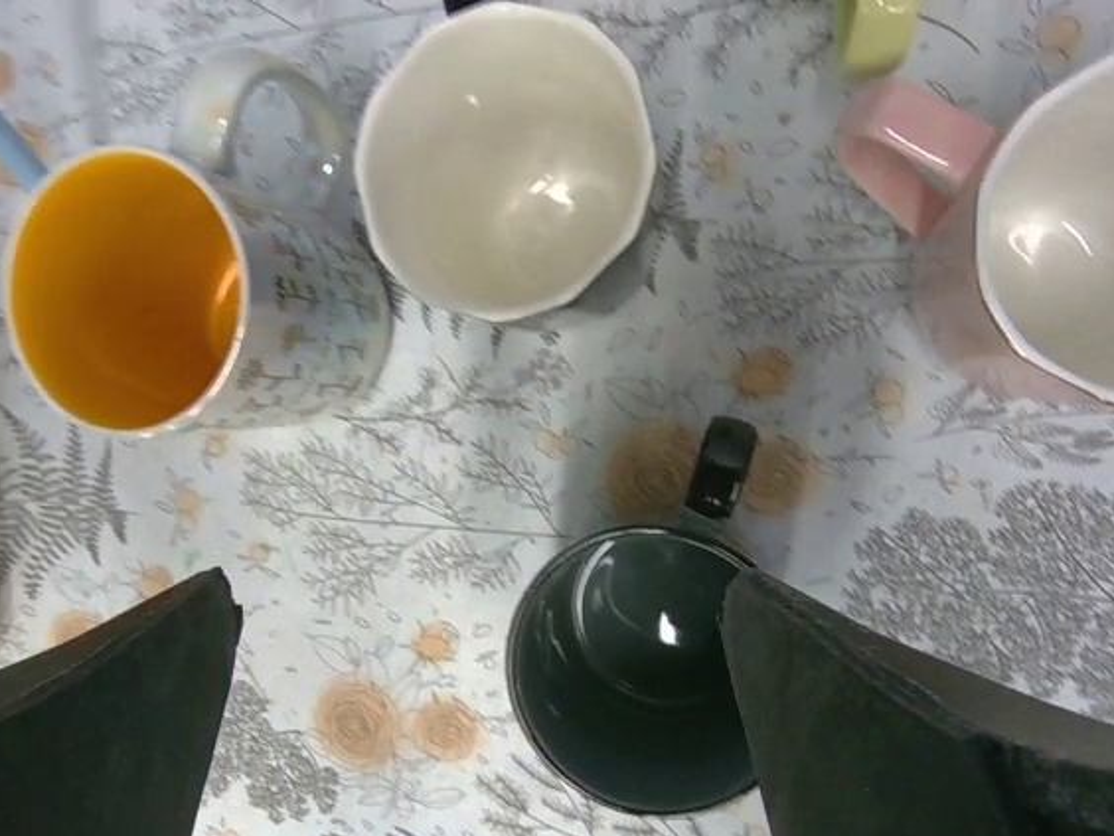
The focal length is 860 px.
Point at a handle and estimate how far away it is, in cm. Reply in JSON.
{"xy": [907, 139], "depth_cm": 21.2}
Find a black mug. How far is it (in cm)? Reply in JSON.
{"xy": [623, 692], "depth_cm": 33.7}
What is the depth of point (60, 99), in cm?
38.9
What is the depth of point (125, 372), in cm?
29.7
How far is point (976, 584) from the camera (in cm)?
30.9
